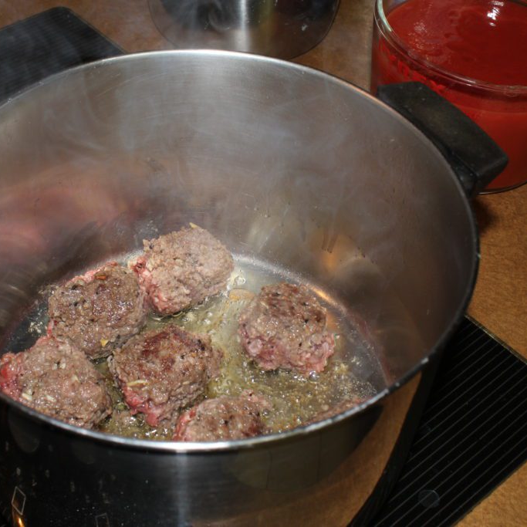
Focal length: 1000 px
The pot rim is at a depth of 14.0 inches.
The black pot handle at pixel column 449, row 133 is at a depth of 18.0 inches.
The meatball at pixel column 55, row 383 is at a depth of 19.3 inches.
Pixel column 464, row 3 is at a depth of 24.3 inches.
